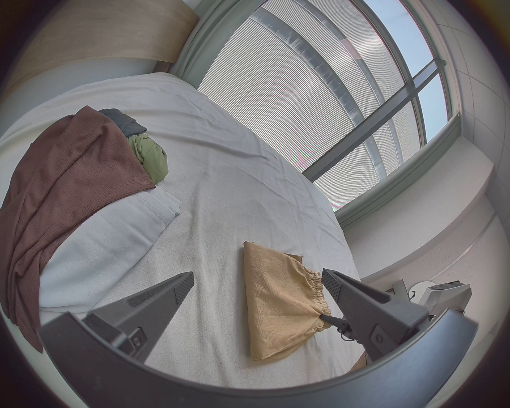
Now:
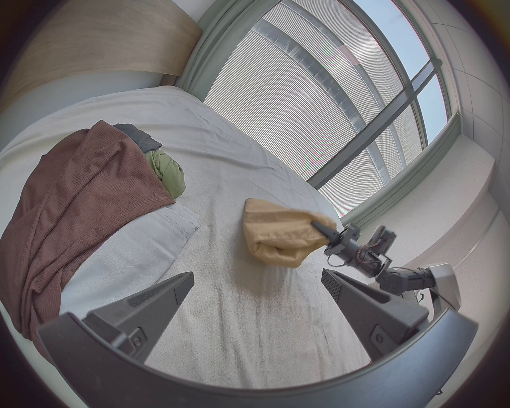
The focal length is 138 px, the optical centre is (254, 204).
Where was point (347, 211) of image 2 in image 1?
[341, 205]
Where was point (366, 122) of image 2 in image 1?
[364, 117]
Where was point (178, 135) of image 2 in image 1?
[167, 120]
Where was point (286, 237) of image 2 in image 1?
moved
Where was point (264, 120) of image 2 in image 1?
[260, 109]
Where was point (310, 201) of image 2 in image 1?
[304, 193]
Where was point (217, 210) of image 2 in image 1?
[201, 196]
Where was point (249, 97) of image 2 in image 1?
[244, 85]
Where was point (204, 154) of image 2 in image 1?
[193, 140]
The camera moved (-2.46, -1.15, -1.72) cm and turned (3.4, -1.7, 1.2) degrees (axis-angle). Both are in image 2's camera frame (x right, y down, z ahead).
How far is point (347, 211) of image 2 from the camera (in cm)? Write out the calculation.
Same point in image 1: (341, 205)
Lens distortion: too large to triangulate
Estimated depth ≈ 162.2 cm
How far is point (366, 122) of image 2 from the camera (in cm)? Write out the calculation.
Same point in image 1: (364, 117)
Lens distortion: too large to triangulate
Estimated depth ≈ 103.0 cm
